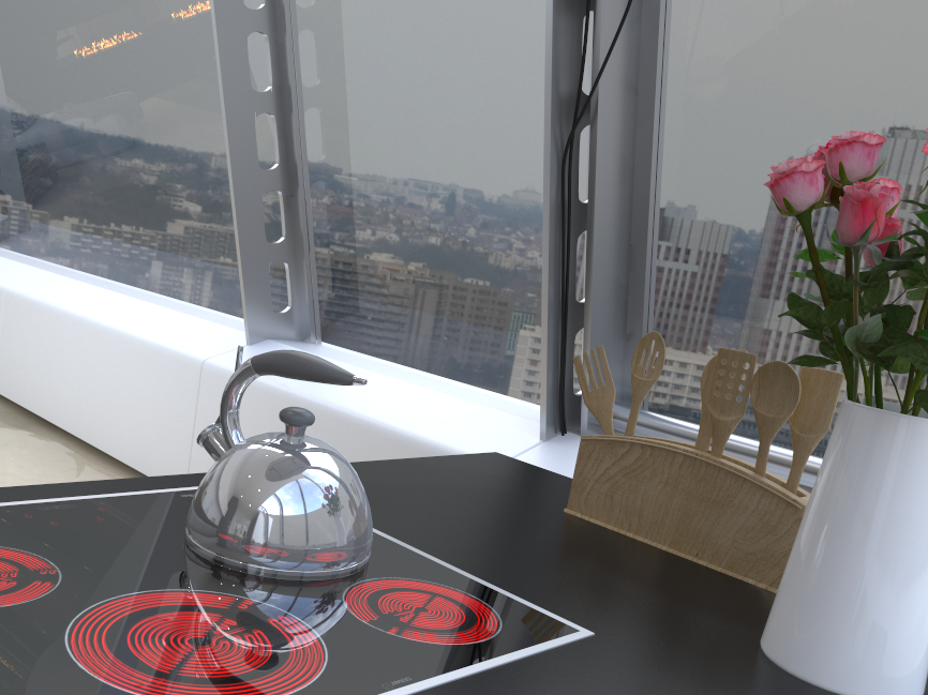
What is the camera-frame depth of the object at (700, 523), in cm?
138.1
